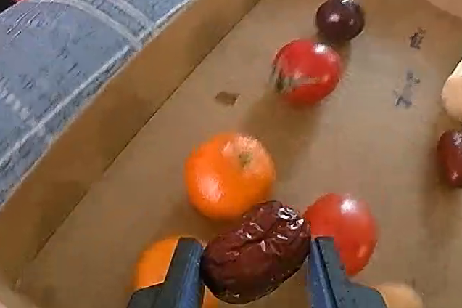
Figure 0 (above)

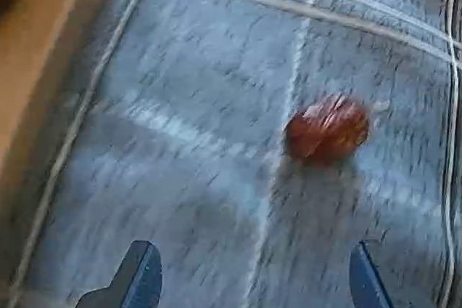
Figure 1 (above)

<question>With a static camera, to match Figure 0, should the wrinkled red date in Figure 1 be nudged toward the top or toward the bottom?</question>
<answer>Toward the bottom</answer>
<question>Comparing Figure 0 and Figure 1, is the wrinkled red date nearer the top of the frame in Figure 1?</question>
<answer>Yes</answer>
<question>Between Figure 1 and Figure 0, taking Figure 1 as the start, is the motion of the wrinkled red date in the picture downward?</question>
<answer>Yes</answer>
